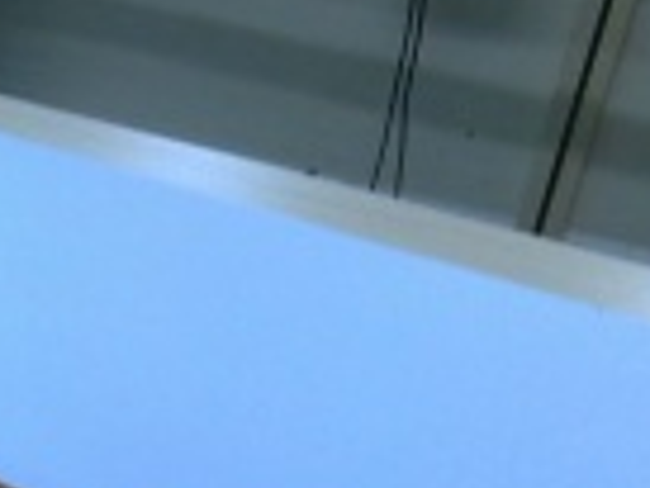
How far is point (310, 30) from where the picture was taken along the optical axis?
1.51 metres

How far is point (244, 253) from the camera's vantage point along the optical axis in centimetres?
43.2

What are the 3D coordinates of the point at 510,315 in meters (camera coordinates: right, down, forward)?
(0.067, 0.028, 0.416)

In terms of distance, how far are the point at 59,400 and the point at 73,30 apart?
4.635 ft

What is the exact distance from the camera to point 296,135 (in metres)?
1.58

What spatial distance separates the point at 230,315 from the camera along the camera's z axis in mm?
384

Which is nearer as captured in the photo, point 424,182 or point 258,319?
point 258,319

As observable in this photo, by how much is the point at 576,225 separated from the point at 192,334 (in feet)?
4.00

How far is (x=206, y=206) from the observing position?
1.538 ft

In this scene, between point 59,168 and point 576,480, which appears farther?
point 59,168

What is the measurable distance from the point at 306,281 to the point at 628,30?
1.10 metres

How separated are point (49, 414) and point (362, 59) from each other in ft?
4.06

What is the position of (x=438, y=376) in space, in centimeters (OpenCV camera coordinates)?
(3.7, 4.6, 36.8)

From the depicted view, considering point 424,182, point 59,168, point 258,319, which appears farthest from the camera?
point 424,182

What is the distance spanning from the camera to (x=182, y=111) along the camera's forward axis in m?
1.63

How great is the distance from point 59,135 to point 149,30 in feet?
3.48

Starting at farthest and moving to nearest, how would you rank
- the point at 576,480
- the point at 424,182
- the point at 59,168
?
1. the point at 424,182
2. the point at 59,168
3. the point at 576,480

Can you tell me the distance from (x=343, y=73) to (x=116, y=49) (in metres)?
0.37

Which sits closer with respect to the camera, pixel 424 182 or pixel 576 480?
pixel 576 480

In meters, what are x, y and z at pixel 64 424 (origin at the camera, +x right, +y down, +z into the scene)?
(-0.080, 0.055, 0.308)

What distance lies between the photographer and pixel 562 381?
378 millimetres

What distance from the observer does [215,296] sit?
395 millimetres

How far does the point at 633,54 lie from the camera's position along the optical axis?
142.7 centimetres
